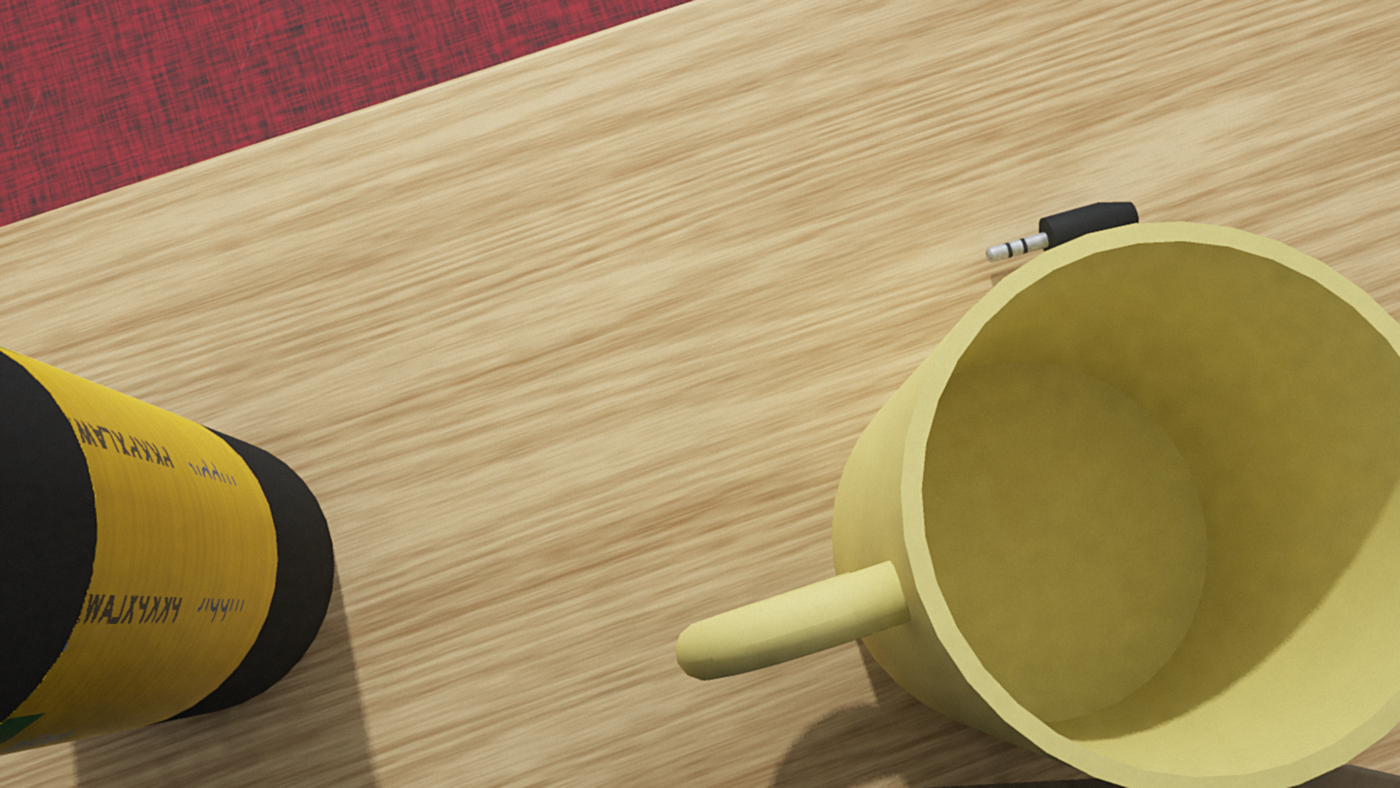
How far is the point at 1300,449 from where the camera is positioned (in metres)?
0.235

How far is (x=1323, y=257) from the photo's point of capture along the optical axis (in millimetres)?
298

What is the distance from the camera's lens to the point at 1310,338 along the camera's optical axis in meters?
0.211

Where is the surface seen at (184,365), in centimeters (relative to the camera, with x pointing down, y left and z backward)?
(-0.6, 11.5, -29.3)

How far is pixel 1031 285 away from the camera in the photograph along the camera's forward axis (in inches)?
7.79

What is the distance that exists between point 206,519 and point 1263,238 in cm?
17.0

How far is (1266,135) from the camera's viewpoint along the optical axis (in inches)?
11.91

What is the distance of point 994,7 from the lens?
308 mm

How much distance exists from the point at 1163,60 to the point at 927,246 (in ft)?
0.235

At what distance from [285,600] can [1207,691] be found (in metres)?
0.175

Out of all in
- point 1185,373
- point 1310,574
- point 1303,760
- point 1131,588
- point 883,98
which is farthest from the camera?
point 883,98

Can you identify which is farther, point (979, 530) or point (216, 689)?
point (979, 530)

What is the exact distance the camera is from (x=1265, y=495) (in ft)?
0.830

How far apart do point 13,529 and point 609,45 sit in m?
0.191

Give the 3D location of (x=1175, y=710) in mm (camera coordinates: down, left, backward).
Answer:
(59, -89, -246)

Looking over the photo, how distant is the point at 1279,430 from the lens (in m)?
0.239

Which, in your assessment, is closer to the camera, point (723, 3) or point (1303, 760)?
point (1303, 760)
